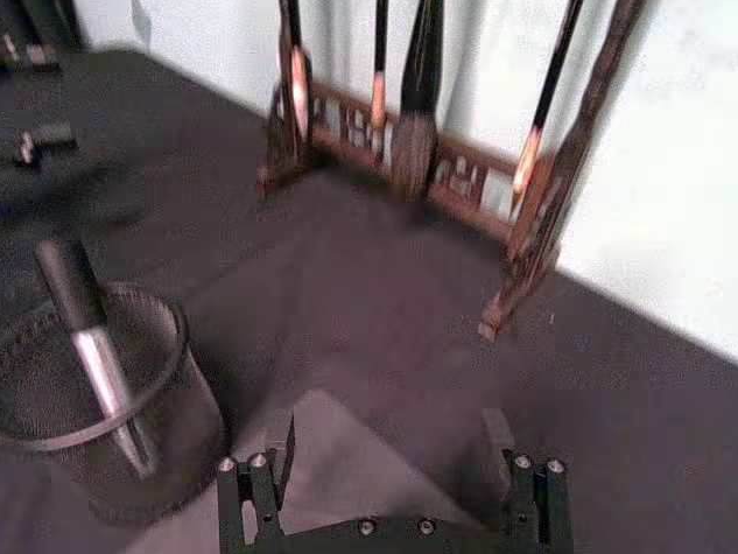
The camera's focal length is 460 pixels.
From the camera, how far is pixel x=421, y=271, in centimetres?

37.9 centimetres

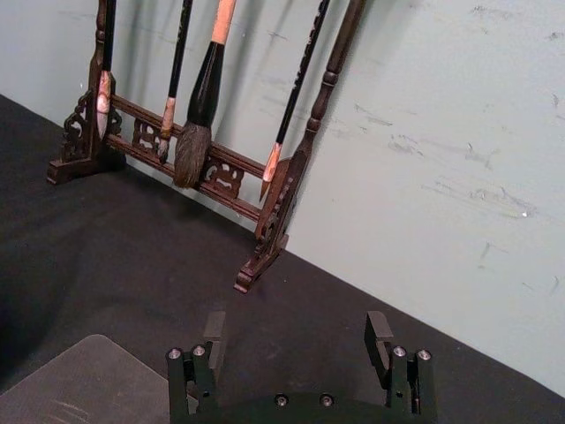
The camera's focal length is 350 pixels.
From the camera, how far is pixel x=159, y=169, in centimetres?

38.1 centimetres

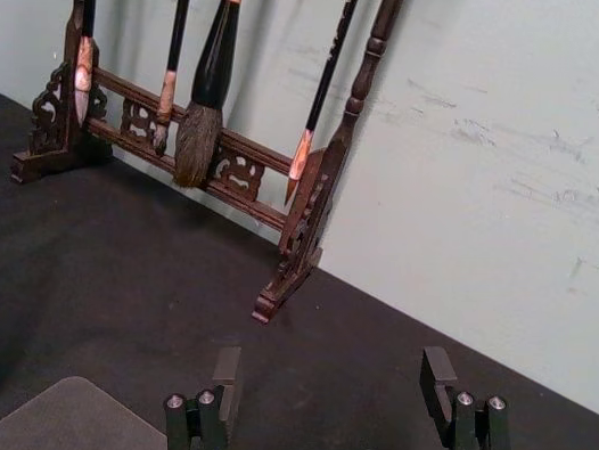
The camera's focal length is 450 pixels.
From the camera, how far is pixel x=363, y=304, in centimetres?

38.9 centimetres

